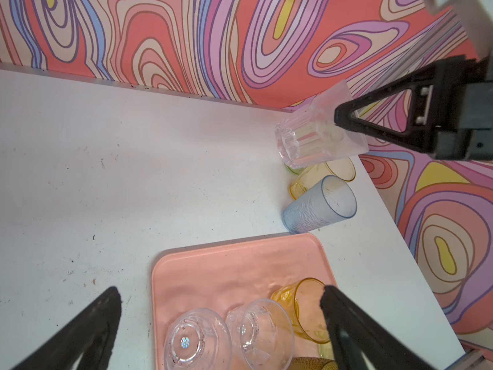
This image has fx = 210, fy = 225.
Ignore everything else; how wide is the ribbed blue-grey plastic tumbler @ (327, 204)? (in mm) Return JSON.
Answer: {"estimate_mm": 74}
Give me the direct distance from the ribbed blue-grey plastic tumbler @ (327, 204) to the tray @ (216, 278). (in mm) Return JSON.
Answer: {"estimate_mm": 234}
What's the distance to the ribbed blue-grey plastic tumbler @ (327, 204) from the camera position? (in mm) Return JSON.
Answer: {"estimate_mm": 371}
